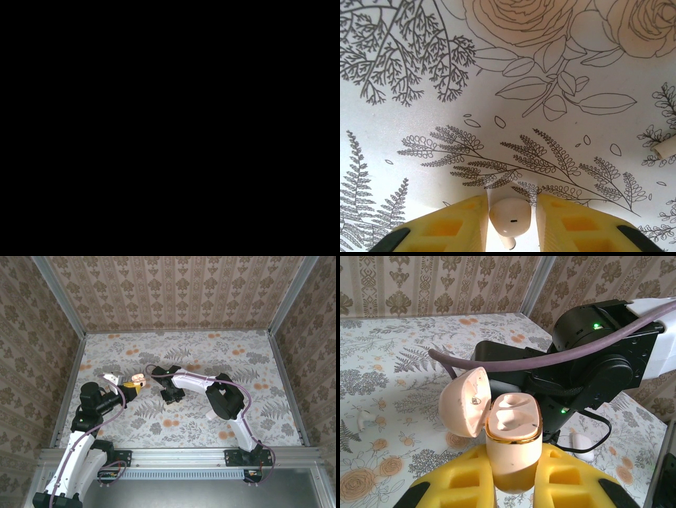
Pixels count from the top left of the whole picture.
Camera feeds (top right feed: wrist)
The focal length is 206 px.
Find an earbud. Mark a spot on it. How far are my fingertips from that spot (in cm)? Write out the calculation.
Where the fingertips would meet: pixel (512, 204), depth ≈ 9.3 cm
Earbud: pixel (510, 218), depth ≈ 8.7 cm
Ahead = object depth - fingertip depth = 8.7 - 9.3 = -0.6 cm
Right of the fingertips ≈ -0.1 cm
Down from the fingertips ≈ 0.4 cm
Distance = √(ahead² + right² + down²) = √((-0.6)² + (-0.1)² + 0.4²) = 0.7 cm
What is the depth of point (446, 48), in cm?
6.6
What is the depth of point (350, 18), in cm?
6.3
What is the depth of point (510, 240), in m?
0.099
